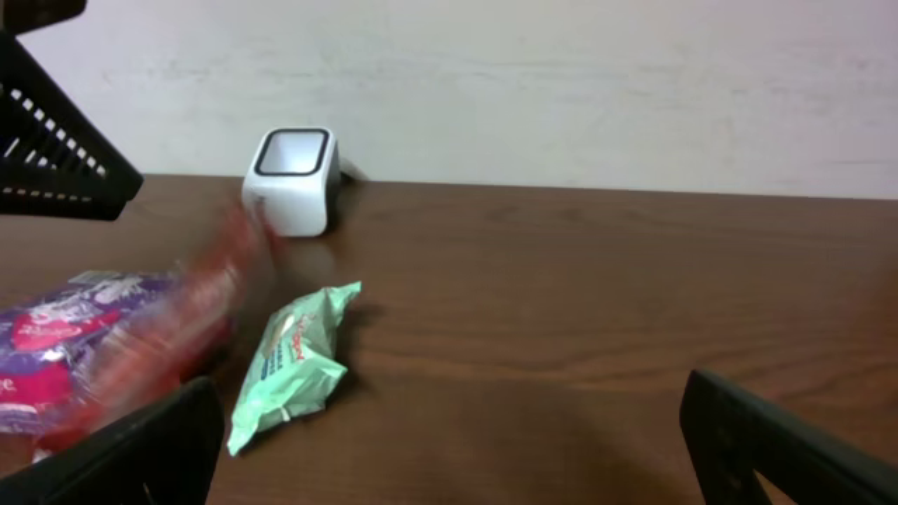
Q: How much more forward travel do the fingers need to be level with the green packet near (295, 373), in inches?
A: 5.4 in
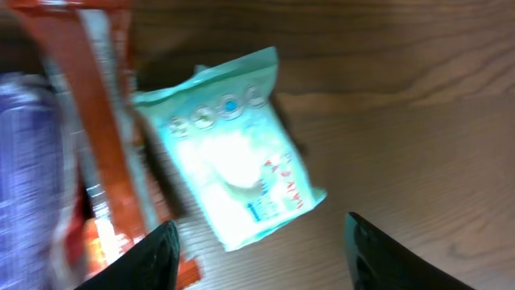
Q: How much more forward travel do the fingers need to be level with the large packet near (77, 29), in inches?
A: 2.4 in
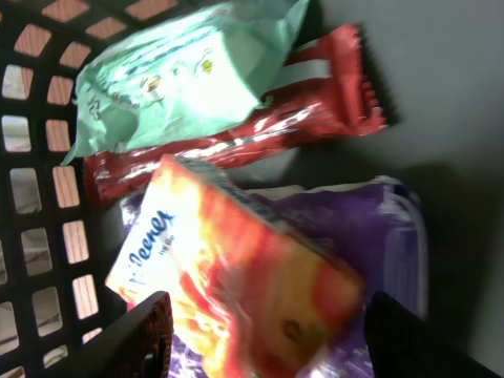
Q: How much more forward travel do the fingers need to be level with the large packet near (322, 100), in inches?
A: 3.1 in
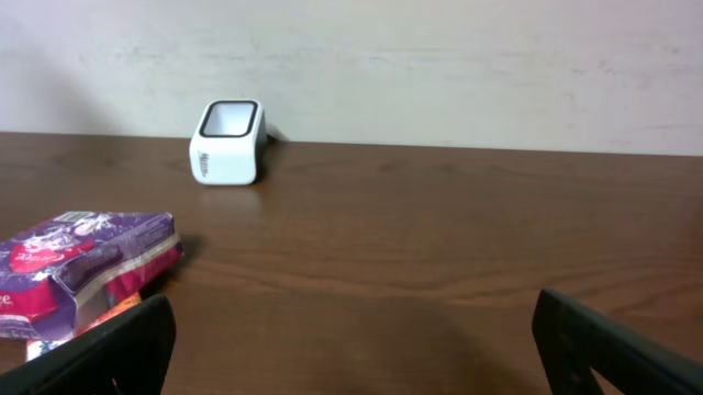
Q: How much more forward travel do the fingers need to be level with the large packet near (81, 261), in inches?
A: 5.3 in
